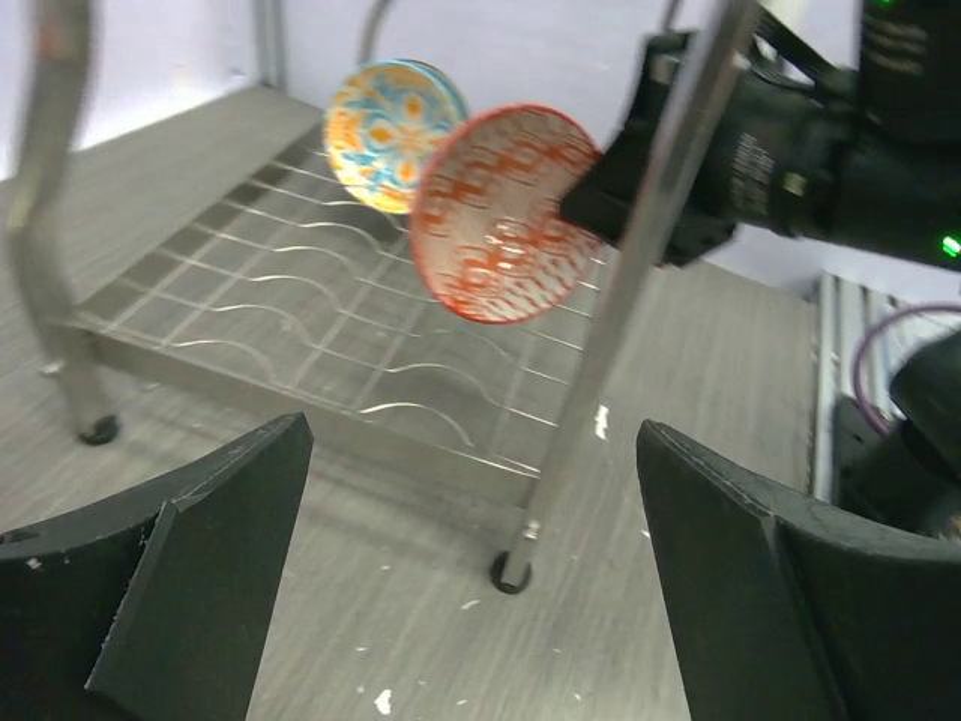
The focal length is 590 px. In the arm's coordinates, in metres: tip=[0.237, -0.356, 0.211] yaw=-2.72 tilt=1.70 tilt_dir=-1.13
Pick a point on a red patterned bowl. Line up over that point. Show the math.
Red patterned bowl: at (499, 259)
Spot straight below the gripper: (412, 694)
Offset right in the image ≈ 0.025 m
Offset up in the image ≈ 0.203 m
Image right, in the arm's axes = (cos(yaw), sin(yaw)) = (cos(-2.72), sin(-2.72)) = (-0.912, -0.409)
Image up, in the arm's axes = (-sin(yaw), cos(yaw)) = (0.409, -0.912)
Move = offset right × image right + offset up × image up = 0.025 × (-0.912, -0.409) + 0.203 × (0.409, -0.912) = (0.060, -0.195) m
Target = tip + move = (0.237, -0.356) + (0.060, -0.195) = (0.297, -0.551) m
Distance to move = √(0.060² + (-0.195)²) = 0.204 m
Lined up before the move (within 0.02 m)? 0.204 ≥ 0.02, so no
